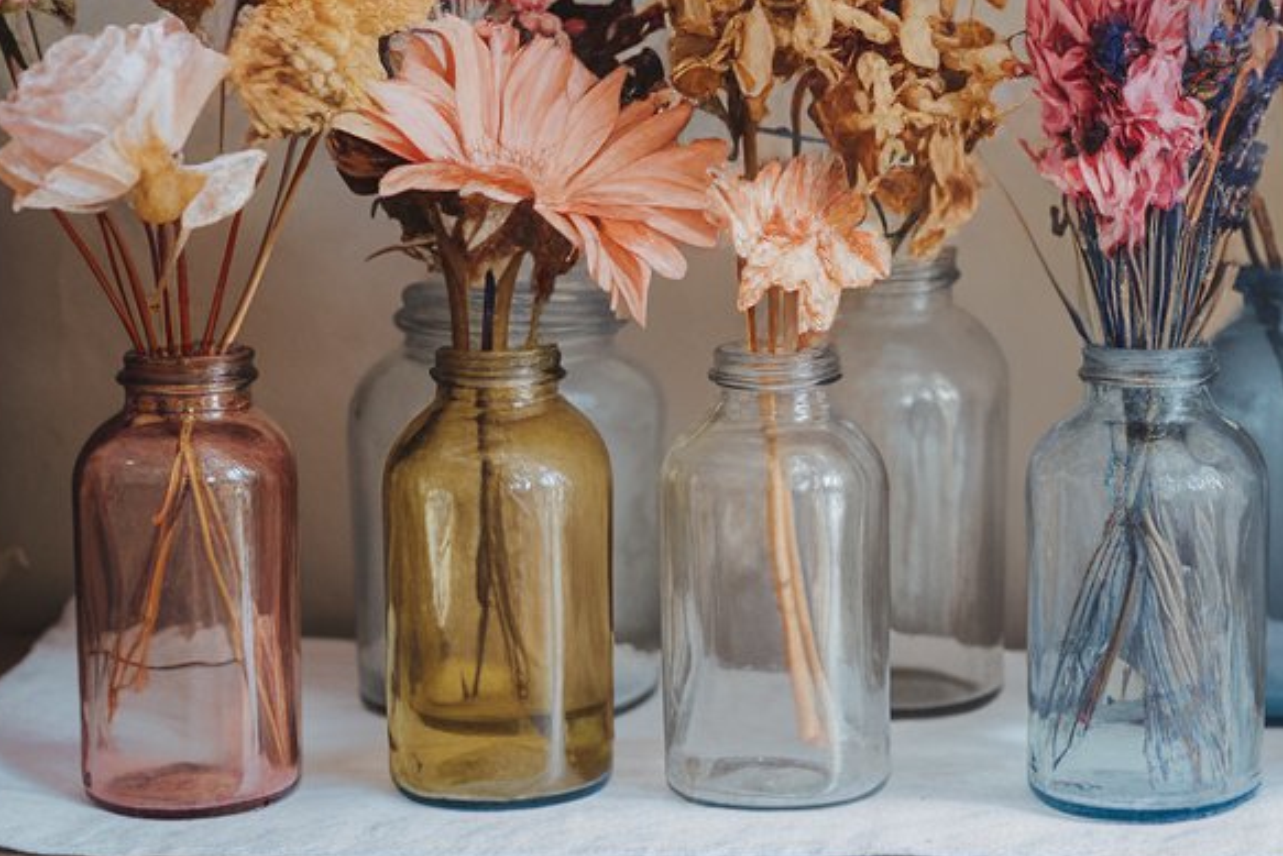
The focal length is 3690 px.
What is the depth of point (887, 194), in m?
0.966
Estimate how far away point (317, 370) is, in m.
1.131
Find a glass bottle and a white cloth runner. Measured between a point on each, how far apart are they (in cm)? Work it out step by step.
Glass bottle: pixel (190, 597), depth ≈ 96.9 cm
White cloth runner: pixel (1004, 821), depth ≈ 95.9 cm
Gap in the image plane ≈ 22.2 cm
Depth gap = 96.9 − 95.9 = 1.0 cm
Distance = √(gap in the image plane² + depth gap²) = √(22.2² + 1.0²) = 22.2 cm
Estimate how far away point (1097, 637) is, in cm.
96.6
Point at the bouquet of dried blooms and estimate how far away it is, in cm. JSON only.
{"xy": [837, 80], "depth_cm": 93.1}
